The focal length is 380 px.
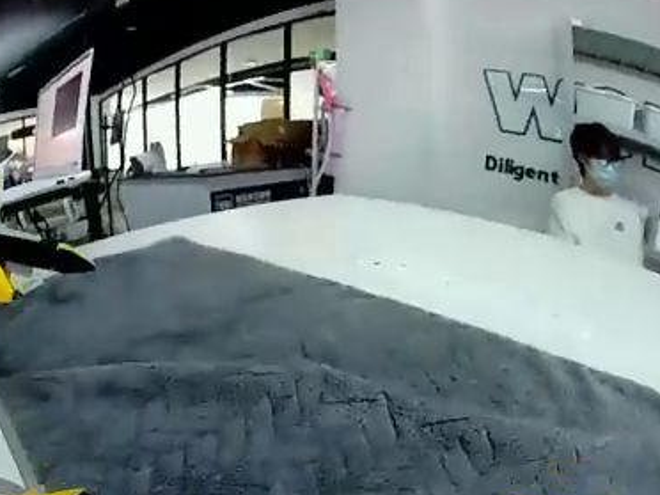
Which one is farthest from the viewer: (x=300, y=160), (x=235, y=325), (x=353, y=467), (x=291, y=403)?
(x=300, y=160)

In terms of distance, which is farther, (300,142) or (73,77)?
(300,142)

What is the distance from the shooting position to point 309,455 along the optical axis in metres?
0.155

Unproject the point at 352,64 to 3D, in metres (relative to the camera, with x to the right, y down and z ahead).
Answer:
(0.196, -1.387, 2.581)

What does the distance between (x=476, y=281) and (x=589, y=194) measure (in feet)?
3.985

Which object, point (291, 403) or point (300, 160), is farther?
point (300, 160)

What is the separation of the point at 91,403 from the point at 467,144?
264.6cm

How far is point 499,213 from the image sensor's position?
241.9cm

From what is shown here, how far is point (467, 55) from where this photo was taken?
2.282 meters

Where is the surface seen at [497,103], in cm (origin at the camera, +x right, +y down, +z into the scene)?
(115.1, -103.7, 227.4)

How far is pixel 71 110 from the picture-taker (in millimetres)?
564

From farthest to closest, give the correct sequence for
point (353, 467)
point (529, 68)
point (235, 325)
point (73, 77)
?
point (529, 68)
point (73, 77)
point (235, 325)
point (353, 467)

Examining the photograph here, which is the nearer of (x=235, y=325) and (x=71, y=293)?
(x=235, y=325)

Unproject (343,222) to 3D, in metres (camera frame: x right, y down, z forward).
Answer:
(0.027, -0.050, 0.748)

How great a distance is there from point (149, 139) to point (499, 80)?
487.8 centimetres

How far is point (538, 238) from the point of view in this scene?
80.2 centimetres

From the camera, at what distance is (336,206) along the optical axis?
961mm

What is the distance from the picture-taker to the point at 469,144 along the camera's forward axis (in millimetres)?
2428

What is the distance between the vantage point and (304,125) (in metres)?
3.075

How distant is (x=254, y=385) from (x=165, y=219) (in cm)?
244.0

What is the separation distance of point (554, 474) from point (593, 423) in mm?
65

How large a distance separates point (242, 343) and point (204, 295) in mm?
104

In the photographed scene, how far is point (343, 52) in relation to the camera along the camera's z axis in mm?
2587
